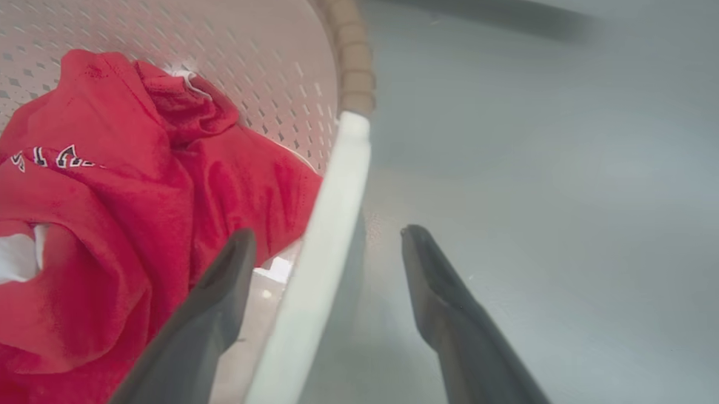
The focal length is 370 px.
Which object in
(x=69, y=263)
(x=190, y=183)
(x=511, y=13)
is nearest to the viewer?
(x=69, y=263)

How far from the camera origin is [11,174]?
0.149 metres

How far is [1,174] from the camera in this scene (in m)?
0.152

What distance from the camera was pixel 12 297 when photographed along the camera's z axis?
0.368 feet

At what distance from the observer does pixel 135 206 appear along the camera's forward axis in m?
0.158

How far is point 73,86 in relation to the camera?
16.5 cm

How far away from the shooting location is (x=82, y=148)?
15.9 cm

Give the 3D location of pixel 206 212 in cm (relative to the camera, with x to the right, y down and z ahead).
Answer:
(-7.9, 0.6, 18.2)

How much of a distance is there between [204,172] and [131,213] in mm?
40

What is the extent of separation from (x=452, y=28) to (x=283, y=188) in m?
0.170

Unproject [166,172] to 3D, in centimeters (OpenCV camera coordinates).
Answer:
(-9.3, -1.4, 16.8)

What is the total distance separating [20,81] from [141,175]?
12.2 centimetres

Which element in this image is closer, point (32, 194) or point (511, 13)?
point (32, 194)

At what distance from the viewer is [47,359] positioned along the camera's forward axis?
0.119m

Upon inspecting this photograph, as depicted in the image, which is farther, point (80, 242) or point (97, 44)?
point (97, 44)

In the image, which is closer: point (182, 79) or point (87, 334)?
point (87, 334)

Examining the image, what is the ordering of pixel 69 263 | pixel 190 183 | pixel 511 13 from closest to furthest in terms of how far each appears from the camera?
pixel 69 263 → pixel 190 183 → pixel 511 13

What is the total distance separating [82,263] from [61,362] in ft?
0.121

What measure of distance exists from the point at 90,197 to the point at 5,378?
78 millimetres

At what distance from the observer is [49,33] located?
183 millimetres

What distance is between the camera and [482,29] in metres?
0.263

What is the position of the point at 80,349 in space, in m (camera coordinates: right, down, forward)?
(-0.104, 0.055, 0.124)

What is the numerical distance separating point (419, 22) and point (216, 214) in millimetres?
198
